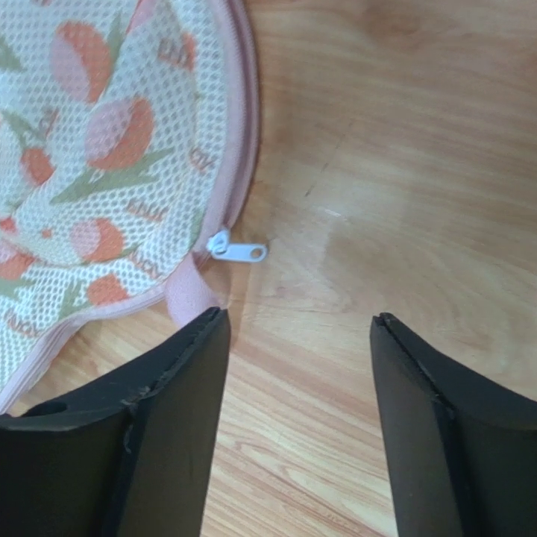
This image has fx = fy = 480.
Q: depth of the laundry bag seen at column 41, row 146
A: Maybe 7.5 inches.
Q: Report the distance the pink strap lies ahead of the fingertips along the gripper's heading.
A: The pink strap: 1.2 inches.
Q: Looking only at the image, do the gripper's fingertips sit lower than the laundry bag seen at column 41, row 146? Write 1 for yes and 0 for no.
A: 1.
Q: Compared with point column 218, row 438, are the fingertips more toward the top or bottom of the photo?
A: The fingertips are nearer the top of the photo than point column 218, row 438.
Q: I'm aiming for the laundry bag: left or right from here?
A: The laundry bag? left.
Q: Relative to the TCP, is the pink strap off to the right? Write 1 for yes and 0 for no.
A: 0
